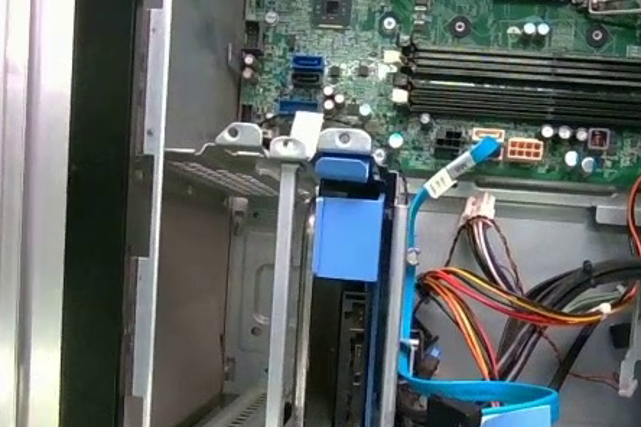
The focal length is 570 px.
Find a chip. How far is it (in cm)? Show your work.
Position in the image: (332, 10)
Endpoints: (314, 7), (351, 7)
Apparent span = 351 - 314 = 37 px
Physical span ≈ 2.1 cm
Distance = focal length × physical span / apparent span = 570 × 2.1 / 37 = 32.4 cm
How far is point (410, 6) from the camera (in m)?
0.318
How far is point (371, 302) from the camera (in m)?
0.193
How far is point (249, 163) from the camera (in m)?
0.216
